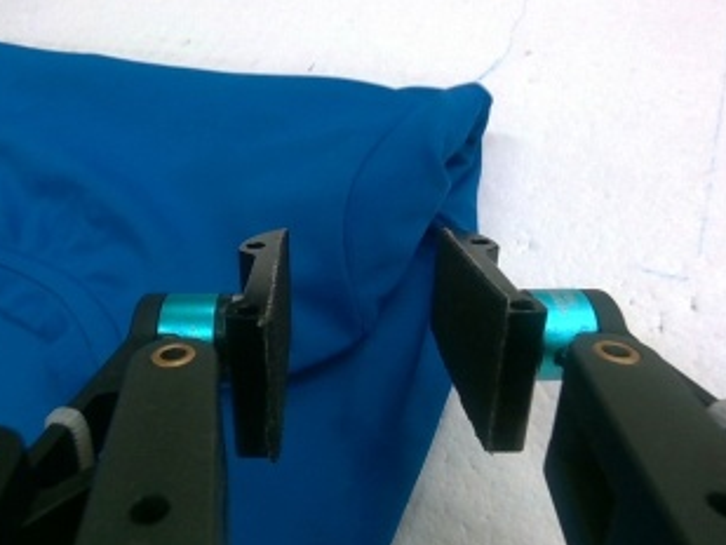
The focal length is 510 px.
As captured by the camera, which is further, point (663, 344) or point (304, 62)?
point (304, 62)

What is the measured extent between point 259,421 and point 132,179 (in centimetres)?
13.5

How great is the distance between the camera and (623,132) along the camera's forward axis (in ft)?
0.566

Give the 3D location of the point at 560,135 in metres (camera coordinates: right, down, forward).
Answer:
(0.065, -0.045, 0.176)

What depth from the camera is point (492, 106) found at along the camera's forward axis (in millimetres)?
188

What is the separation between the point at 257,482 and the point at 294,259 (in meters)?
0.064

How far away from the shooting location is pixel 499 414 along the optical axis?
0.288 ft

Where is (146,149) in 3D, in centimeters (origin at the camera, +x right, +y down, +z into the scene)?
(-8.6, -4.9, 19.4)

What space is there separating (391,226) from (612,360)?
0.279 ft

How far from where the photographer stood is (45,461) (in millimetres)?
60

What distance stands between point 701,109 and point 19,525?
0.673ft

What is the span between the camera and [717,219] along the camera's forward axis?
0.492ft

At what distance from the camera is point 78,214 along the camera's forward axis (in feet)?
0.582

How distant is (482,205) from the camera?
0.164m

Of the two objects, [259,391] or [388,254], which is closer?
[259,391]

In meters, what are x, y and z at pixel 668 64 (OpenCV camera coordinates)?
(0.105, -0.072, 0.188)

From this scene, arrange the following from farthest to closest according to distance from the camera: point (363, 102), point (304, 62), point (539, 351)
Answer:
point (304, 62) → point (363, 102) → point (539, 351)

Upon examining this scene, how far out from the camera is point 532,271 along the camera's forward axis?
14.8 centimetres

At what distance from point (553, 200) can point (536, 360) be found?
0.090 metres

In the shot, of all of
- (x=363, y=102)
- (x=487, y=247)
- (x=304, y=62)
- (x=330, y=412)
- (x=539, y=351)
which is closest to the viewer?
(x=539, y=351)

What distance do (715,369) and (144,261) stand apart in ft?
0.527

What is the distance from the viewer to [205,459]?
0.052 metres

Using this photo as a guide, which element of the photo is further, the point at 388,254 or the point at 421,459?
the point at 388,254
